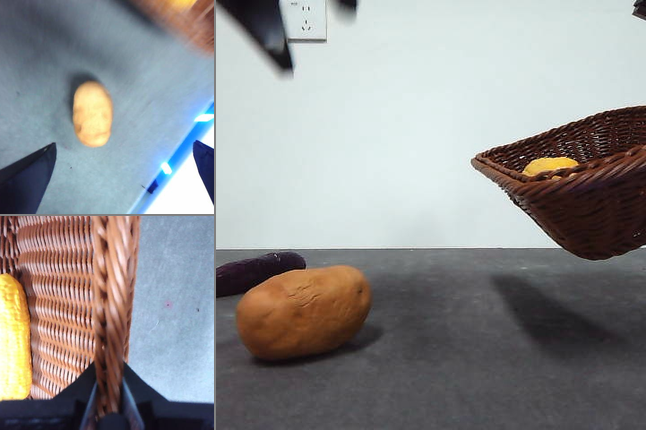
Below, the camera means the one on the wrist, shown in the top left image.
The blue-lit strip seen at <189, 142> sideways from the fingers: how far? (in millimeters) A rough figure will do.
right: 113 mm

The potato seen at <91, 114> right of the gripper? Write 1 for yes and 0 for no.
0

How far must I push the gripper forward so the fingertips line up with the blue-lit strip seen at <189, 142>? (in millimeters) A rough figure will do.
approx. 199 mm

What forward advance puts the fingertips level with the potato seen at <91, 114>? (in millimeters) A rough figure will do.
approx. 154 mm

